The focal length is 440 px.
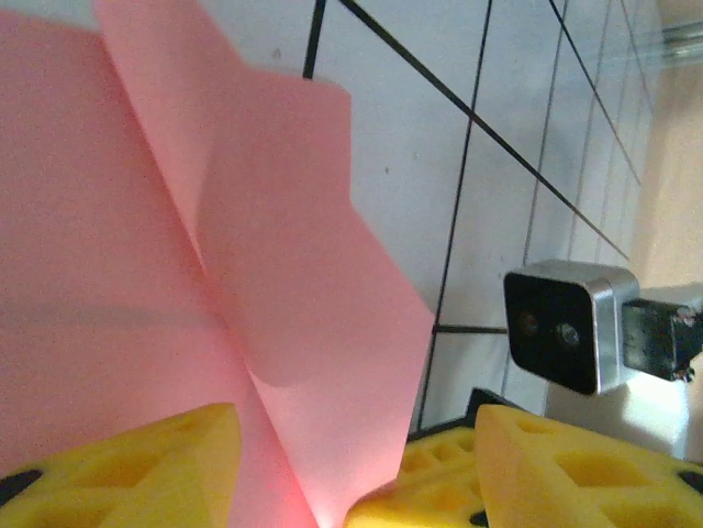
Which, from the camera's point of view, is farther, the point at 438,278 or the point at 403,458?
the point at 438,278

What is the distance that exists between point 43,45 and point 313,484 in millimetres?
122

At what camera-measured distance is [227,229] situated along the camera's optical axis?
110 mm

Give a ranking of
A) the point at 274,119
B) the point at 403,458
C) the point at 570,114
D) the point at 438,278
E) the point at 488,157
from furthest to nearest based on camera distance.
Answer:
the point at 570,114 → the point at 488,157 → the point at 438,278 → the point at 403,458 → the point at 274,119

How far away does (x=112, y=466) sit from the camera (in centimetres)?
7.1

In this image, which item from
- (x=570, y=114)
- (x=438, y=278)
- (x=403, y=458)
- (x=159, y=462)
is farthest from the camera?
(x=570, y=114)

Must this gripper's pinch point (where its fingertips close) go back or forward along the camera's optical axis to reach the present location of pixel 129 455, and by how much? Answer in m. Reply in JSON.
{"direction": "back", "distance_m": 0.023}

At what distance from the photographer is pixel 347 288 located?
0.148 meters

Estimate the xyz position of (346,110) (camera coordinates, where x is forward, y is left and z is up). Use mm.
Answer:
(138, 1, 49)

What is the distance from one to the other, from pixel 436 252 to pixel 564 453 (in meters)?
0.126

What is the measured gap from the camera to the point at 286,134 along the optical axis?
121 millimetres

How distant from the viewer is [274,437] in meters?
0.131

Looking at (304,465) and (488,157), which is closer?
(304,465)

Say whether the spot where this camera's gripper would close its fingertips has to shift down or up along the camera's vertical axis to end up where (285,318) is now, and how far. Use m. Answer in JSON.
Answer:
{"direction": "up", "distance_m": 0.019}

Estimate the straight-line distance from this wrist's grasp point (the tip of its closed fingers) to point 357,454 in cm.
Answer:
4.4

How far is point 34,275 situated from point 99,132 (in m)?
0.030

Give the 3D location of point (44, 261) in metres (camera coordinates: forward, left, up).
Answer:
(0.081, 0.058, 0.001)

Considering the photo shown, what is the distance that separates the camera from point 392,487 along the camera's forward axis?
0.132 m

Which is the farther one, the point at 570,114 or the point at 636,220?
the point at 636,220

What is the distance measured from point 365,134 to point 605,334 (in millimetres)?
103

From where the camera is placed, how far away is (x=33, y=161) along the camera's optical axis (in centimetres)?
7.8

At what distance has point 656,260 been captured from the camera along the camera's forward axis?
61.6 cm

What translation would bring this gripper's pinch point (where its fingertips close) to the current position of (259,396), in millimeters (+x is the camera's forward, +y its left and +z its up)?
(31, 27, -3)

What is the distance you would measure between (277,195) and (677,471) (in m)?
0.102

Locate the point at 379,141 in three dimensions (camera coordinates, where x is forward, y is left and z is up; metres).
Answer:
(0.152, -0.010, 0.044)

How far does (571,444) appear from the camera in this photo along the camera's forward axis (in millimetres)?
71

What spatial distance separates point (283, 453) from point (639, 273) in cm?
66.3
